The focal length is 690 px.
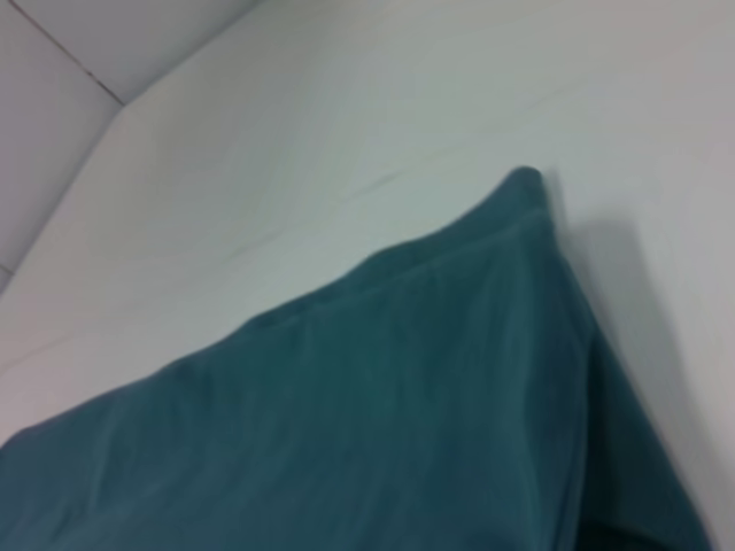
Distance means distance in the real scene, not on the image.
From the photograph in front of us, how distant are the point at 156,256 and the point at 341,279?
1.032ft

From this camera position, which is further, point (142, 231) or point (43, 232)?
point (43, 232)

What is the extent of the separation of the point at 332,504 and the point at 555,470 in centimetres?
10.8

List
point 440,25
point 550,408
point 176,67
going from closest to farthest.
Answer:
point 550,408 < point 440,25 < point 176,67

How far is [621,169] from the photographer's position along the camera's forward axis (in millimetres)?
326

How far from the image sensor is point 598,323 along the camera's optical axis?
27.9 cm

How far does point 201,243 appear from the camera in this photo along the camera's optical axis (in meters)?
0.610

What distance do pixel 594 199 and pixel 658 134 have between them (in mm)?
41

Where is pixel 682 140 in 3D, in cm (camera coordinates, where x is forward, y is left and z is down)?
(31.2, -13.7, -6.1)

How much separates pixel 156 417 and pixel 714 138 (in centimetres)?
35.6

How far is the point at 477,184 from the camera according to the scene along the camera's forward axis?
1.292 feet

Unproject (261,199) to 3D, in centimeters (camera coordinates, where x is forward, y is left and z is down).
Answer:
(58.5, 9.5, -6.6)

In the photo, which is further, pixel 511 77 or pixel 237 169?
pixel 237 169

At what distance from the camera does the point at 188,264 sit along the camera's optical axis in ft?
1.968

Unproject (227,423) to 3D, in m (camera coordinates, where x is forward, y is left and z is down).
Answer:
(0.397, 0.083, 0.083)

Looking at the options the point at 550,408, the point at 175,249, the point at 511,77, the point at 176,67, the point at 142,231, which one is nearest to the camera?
the point at 550,408

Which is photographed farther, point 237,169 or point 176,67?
point 176,67

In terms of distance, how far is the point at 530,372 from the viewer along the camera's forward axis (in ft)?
0.887

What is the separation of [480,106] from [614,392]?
0.248m

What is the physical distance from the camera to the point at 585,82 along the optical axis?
1.273ft

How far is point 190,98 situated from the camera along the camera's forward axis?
0.964 meters

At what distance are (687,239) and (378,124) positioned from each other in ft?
0.964

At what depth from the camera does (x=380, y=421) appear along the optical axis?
0.314m
